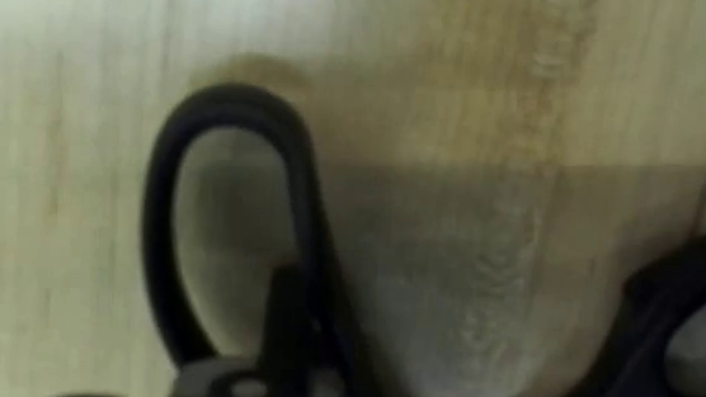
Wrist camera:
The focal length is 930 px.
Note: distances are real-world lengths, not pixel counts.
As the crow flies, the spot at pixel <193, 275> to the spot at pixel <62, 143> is 31 mm.
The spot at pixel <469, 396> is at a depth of 167 mm.
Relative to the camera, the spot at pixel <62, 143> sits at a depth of 152 mm.
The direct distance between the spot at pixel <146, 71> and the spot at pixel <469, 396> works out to 80 mm.
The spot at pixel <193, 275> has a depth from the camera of 160 mm.
